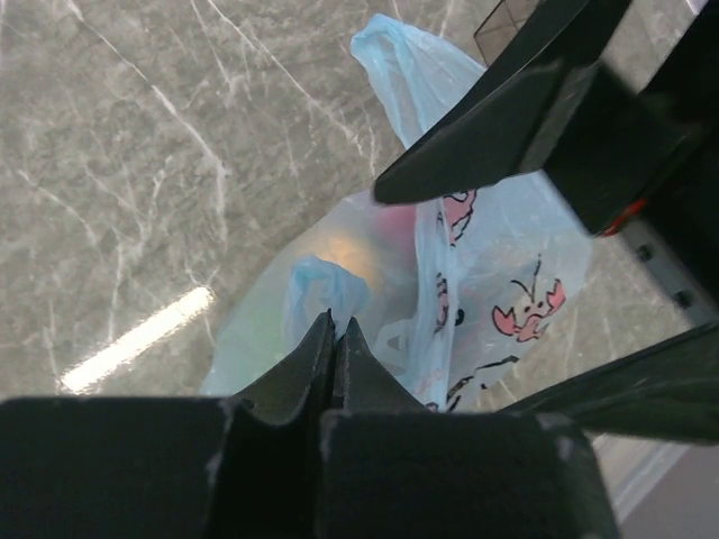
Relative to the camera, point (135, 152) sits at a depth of 38.4 cm.
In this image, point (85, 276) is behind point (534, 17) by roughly 22.7 cm.
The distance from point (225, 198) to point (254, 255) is 5.9 cm.
